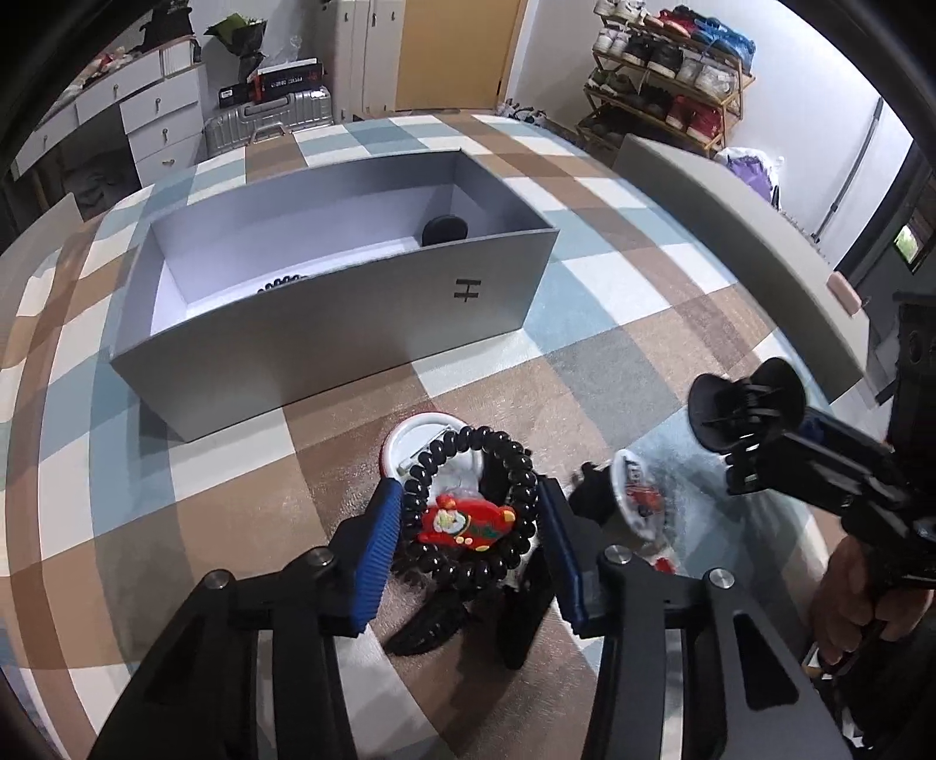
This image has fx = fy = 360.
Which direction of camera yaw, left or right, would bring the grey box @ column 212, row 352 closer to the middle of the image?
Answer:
left
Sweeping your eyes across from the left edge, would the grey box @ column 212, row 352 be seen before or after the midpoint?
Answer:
before
